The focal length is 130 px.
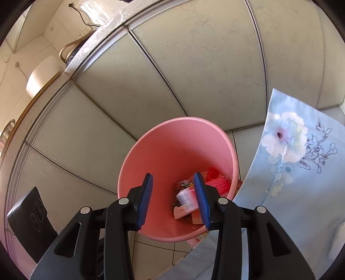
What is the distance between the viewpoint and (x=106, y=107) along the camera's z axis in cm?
61.1

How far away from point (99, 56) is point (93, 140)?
377mm

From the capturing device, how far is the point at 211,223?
6.4 cm

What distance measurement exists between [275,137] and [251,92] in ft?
1.38

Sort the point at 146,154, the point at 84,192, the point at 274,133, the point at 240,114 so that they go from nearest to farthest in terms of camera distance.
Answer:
the point at 274,133 → the point at 146,154 → the point at 84,192 → the point at 240,114

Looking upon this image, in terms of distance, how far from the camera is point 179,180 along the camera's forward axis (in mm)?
390

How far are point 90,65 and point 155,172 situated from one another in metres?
0.50

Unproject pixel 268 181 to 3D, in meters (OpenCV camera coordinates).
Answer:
(0.118, 0.049, 0.129)

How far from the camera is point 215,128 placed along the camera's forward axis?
203 mm

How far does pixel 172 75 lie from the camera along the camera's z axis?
45.5cm

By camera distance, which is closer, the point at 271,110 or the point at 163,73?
the point at 271,110

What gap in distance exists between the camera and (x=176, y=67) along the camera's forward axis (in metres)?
0.43

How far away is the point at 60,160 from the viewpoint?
1.241 ft

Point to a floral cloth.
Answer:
[301,161]

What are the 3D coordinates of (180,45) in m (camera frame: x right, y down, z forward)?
(0.024, -0.319, 0.355)

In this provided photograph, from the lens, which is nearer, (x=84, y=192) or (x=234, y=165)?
(x=234, y=165)

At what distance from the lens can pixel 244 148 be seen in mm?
598

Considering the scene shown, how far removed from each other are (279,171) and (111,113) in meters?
0.72
